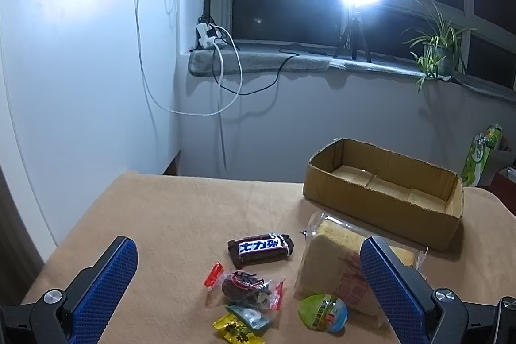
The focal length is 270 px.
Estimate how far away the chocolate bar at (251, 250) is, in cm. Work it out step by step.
Real size: about 8.2 cm
Opposite edges: (229, 255), (293, 242)
Size in pixels = sqrt((293 - 229)^2 + (255 - 242)^2) = 65 px
Distance = focal length * real size / size in pixels = 270 * 8.2 / 65 = 34.1 cm
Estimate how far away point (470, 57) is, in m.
1.30
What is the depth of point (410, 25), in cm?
129.7
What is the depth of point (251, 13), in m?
1.40
